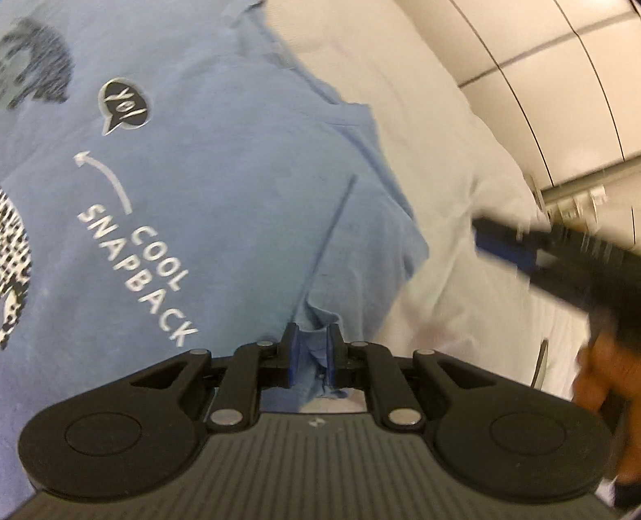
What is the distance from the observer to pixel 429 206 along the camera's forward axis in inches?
12.98

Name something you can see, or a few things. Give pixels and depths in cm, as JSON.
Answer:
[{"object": "light blue t-shirt", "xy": [224, 192], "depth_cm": 15.7}]

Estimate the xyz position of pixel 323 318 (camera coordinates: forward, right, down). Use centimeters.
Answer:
(16.1, 0.1, 3.1)

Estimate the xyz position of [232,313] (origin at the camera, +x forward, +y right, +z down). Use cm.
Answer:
(13.9, -4.2, 2.5)

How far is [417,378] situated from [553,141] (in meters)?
1.88

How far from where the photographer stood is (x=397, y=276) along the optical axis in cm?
20.5

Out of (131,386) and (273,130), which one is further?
(273,130)

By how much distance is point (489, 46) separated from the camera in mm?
1127

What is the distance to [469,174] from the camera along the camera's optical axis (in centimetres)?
45.8

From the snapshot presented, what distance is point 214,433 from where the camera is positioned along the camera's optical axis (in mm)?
54

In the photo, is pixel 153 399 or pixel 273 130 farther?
pixel 273 130

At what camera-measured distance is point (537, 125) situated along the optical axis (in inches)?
48.66

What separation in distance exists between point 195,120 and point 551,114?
1.82 meters

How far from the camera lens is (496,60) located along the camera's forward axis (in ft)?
3.78

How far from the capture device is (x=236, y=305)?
0.14 metres

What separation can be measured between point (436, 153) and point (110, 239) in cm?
41.4

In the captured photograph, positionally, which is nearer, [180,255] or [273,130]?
[180,255]

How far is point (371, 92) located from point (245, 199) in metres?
0.25
